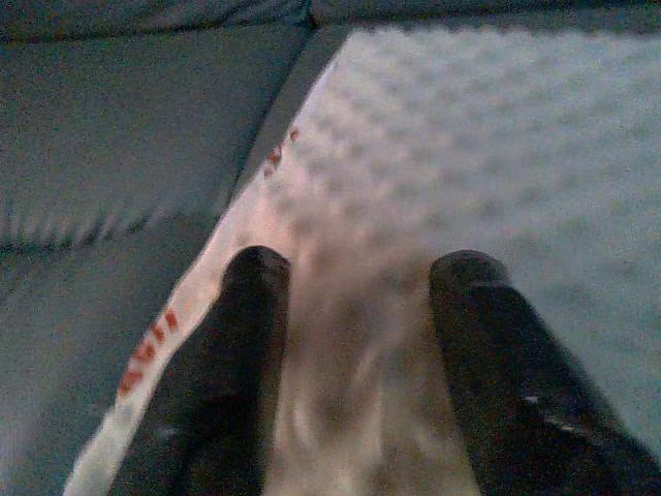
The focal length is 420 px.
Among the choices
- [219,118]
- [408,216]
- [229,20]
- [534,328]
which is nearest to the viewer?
[534,328]

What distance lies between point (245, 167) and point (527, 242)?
22.1 cm

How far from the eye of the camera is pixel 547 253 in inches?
4.28

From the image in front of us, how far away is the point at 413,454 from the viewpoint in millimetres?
87

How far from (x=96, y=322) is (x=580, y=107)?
0.765 ft

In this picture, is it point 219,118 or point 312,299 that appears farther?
point 219,118

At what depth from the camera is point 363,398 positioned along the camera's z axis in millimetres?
95

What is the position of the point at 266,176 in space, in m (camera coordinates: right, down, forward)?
(-0.026, -0.027, 0.160)

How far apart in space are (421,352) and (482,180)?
2.53 inches

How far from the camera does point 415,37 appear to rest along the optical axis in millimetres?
210

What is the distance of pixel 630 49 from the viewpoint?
173mm

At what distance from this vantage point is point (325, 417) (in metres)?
0.094

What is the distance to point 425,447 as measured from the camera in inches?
3.38

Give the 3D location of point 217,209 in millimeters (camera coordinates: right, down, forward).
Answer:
(-74, -24, 267)

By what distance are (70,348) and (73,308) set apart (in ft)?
0.084

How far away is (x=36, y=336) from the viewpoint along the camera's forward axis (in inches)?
8.10

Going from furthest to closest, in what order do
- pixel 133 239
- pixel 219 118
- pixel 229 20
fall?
pixel 229 20, pixel 219 118, pixel 133 239

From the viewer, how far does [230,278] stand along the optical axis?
0.085 metres

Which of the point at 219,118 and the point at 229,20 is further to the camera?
the point at 229,20

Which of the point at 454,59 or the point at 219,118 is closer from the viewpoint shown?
the point at 454,59

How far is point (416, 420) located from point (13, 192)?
32.8 centimetres

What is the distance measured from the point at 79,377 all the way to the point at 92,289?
0.053 m

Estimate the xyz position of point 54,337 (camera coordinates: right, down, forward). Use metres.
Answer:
(-0.137, 0.044, 0.204)
